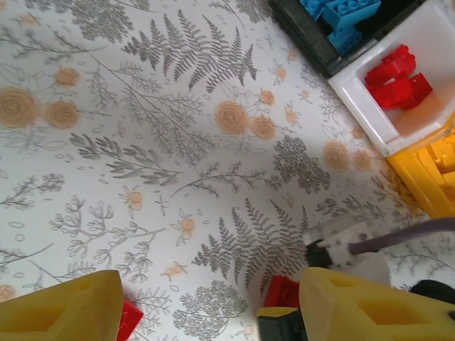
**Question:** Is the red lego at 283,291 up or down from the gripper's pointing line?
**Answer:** down

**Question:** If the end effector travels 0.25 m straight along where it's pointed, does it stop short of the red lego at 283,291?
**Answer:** no

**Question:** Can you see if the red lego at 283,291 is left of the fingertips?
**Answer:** no

